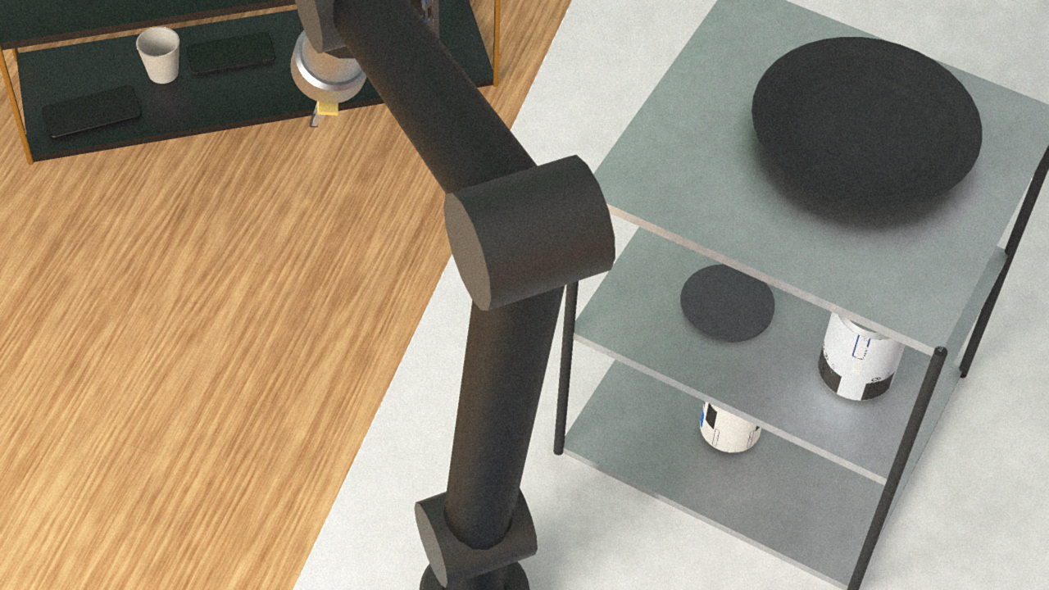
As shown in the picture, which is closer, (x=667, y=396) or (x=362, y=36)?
(x=362, y=36)

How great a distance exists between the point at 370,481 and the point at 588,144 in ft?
1.787

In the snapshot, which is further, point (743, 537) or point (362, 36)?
point (743, 537)

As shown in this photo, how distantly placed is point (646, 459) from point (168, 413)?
107.5 centimetres

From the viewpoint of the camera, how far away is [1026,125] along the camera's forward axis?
1.689 metres

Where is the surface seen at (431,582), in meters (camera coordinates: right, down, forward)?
(-0.094, 0.290, 1.833)

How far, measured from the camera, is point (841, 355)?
1.709 meters

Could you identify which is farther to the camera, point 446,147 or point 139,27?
point 139,27

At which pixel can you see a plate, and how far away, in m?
[867,122], 1.680 m

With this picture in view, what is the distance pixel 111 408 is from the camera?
279.2 cm

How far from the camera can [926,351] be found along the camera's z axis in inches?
60.65

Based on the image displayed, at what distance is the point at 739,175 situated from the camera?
1641 mm

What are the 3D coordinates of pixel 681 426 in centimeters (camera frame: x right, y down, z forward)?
(17.1, 14.4, 198.3)

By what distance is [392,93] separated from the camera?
140.9 cm

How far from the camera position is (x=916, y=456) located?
1.969 metres

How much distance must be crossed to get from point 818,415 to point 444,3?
1.760 m

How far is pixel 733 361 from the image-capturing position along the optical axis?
5.831 feet

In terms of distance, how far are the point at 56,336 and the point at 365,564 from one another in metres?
1.162
